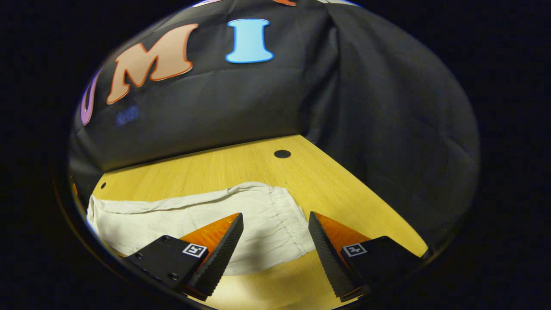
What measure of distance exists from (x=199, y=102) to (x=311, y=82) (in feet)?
1.409

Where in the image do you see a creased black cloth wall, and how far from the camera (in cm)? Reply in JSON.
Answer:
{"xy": [379, 112], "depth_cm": 41.8}

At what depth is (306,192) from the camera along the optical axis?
28.4cm

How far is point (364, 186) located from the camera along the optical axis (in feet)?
0.917

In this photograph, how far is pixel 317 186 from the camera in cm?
29.8

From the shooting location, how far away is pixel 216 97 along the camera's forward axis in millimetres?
391

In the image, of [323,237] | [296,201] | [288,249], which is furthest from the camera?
[296,201]

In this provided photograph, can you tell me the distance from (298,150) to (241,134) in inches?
8.71

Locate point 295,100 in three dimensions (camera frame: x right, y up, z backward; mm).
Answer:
(73, 256, -486)

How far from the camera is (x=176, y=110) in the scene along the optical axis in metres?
0.359

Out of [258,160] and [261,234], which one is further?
[258,160]

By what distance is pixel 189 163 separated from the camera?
402 millimetres

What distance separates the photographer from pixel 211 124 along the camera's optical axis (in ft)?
1.440

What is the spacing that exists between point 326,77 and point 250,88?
34.5cm

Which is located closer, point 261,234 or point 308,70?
point 261,234

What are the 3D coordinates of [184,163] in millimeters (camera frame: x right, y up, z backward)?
(-319, -19, -400)

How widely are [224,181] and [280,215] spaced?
172 mm

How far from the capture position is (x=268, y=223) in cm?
21.3
